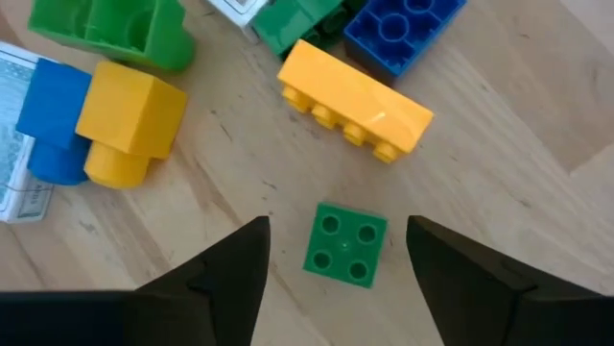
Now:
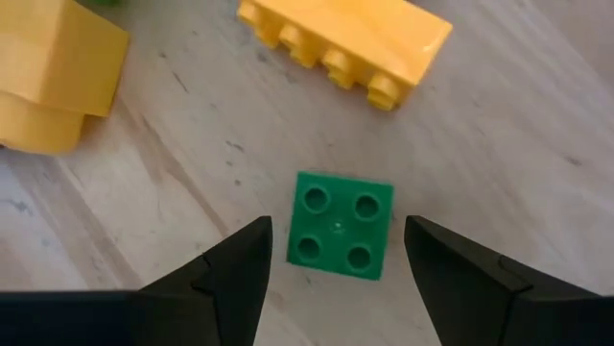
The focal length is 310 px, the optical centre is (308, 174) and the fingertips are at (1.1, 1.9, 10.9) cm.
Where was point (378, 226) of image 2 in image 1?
[373, 248]
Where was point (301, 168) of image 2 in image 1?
[321, 201]
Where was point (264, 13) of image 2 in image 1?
[302, 96]
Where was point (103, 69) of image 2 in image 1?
[168, 123]
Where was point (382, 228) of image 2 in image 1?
[376, 250]
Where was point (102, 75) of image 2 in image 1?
[167, 128]
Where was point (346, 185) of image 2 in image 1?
[353, 217]
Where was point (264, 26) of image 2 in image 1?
[301, 104]
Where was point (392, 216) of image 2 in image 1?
[385, 241]
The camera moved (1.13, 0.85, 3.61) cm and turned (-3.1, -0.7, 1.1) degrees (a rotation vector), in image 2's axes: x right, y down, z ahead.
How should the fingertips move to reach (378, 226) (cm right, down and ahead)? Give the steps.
Same point in image 1: (373, 248)
Lens distortion: small
Corrected for the turn = (373, 248) rotated by (3.1, 0.7, -1.1) degrees = (377, 229)
Shift in y = 229 - 226 = 3 px, too small to triangulate
Depth: about 10.0 cm
Right of the camera = (x - centre x) * depth / focal length = (378 - 308) * 10.0 / 310 = 2.3 cm
Down from the camera = (y - centre y) * depth / focal length = (226 - 174) * 10.0 / 310 = 1.7 cm
From the fingertips = (right, down, depth) - fingertips = (2.3, 1.7, 10.0) - (1.1, 1.9, 10.9) = (1.2, -0.2, -0.9) cm
Between the fingers? yes
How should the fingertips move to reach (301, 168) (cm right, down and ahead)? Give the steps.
Same point in image 1: (321, 201)
Lens distortion: small
Corrected for the turn = (321, 201) rotated by (3.1, 0.7, -1.1) degrees = (325, 184)
Shift in x = 325 - 301 = 24 px
Pixels from centre = 325 - 308 = 17 px
Depth = (focal length * move right - pixels from centre * move ahead) / shift = (310 * 1.13 - 17 * 3.61) / 24 = (350.3 - 61.37) / 24 = 288.93 / 24 = 12.0 cm
Right of the camera = (x - centre x) * depth / focal length = (301 - 308) * 12.0 / 310 = -0.3 cm
Down from the camera = (y - centre y) * depth / focal length = (168 - 174) * 12.0 / 310 = -0.2 cm
From the fingertips = (right, down, depth) - fingertips = (-0.3, -0.2, 12.0) - (1.1, 1.9, 10.9) = (-1.4, -2.1, 1.1) cm
Between the fingers? no
